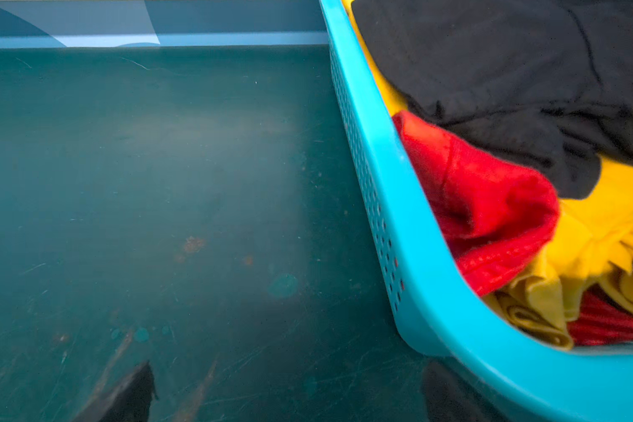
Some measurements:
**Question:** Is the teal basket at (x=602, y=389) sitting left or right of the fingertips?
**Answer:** right

